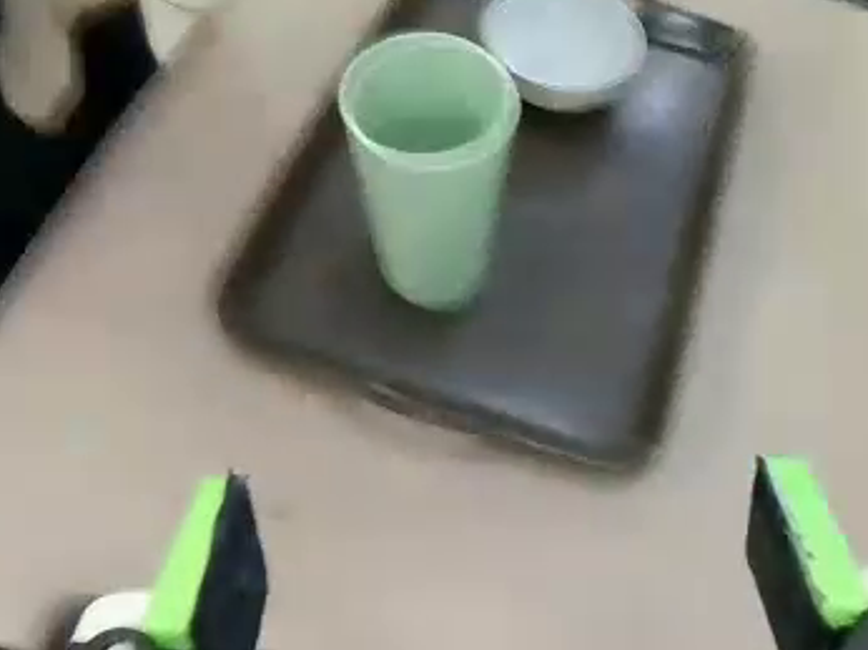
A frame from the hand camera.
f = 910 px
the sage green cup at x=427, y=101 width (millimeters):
75
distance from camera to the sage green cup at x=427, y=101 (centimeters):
50
